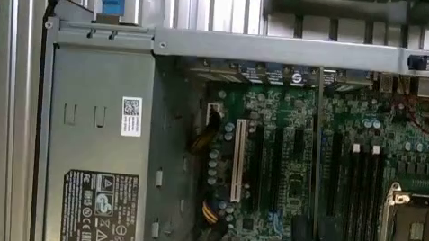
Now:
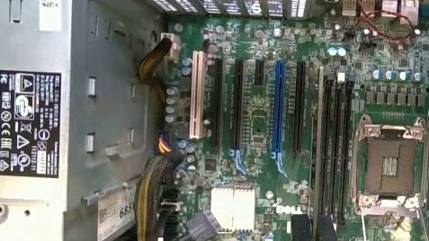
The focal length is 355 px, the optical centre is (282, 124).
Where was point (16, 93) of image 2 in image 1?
[97, 191]
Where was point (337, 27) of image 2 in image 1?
[374, 101]
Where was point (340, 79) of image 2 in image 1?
[375, 152]
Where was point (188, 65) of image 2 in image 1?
[230, 131]
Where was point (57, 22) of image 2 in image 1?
[137, 128]
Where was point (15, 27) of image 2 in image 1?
[99, 132]
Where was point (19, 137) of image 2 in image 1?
[98, 231]
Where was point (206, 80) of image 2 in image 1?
[246, 144]
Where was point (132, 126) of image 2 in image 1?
[182, 197]
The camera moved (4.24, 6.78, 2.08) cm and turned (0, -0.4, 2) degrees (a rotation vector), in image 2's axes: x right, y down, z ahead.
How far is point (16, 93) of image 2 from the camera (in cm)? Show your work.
Same point in image 1: (97, 191)
Lens distortion: small
Corrected for the turn = (97, 191) rotated by (0, 0.4, -2) degrees = (103, 197)
Parallax in y = 197 - 93 = 104 px
Pixels from centre = 197 - 124 = 73 px
Depth = (focal length · move down - pixels from centre · move ahead) / parallax = (355 · 6.78 - 73 · 2.08) / 104 = (2406.9 - 151.84) / 104 = 2255.06 / 104 = 21.7 cm
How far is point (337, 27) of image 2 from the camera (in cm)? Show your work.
Same point in image 1: (374, 101)
Lens distortion: small
Corrected for the turn = (374, 101) rotated by (0, 0.4, -2) degrees = (376, 98)
Parallax in y = 98 - 27 = 71 px
Pixels from centre = 98 - 124 = -26 px
Depth = (focal length · move down - pixels from centre · move ahead) / parallax = (355 · 6.78 - (-26) · 2.08) / 71 = (2406.9 - (-54.08)) / 71 = 2460.98 / 71 = 34.7 cm
